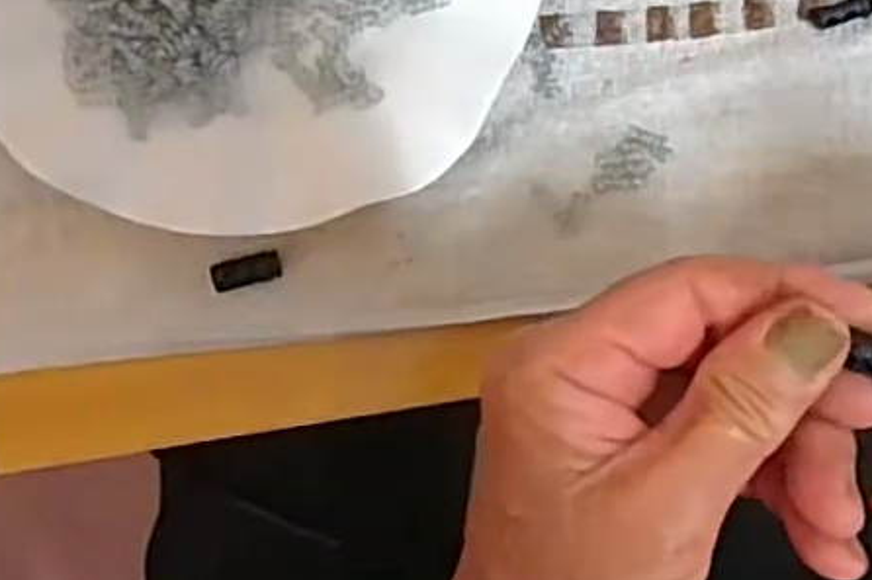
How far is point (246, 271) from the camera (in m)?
0.352
